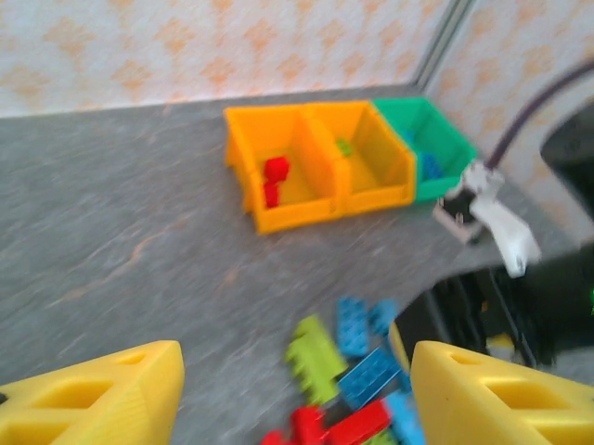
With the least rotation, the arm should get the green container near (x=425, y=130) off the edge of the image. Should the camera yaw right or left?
left

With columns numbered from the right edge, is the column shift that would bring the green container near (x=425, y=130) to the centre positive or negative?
positive

